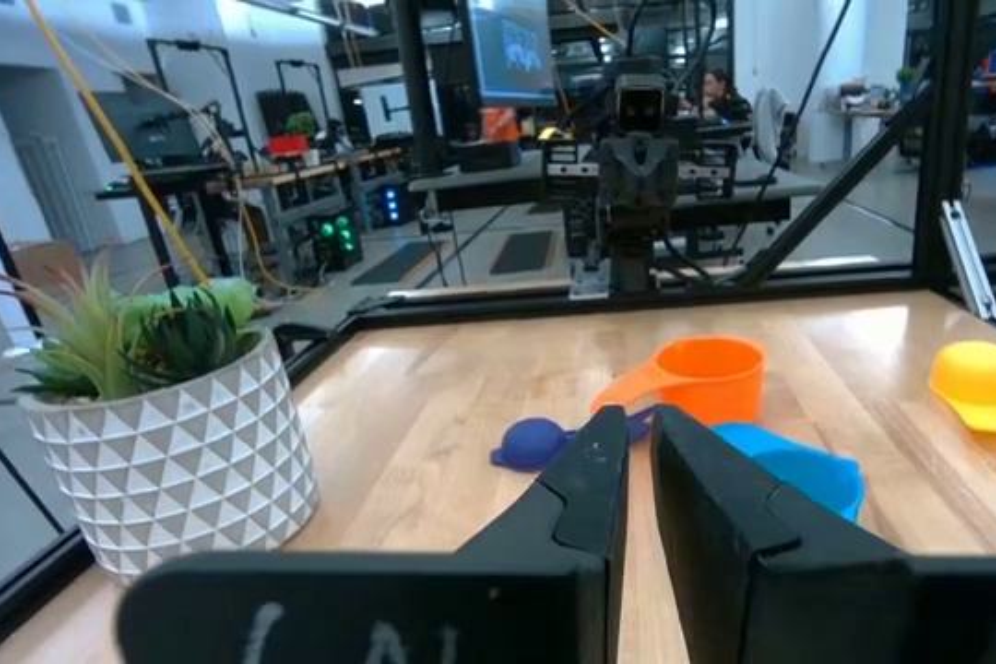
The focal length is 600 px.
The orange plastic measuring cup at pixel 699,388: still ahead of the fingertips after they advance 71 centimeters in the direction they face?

No

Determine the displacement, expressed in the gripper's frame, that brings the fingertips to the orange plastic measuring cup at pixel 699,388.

Right 7.5 centimeters / down 12.6 centimeters / forward 29.6 centimeters

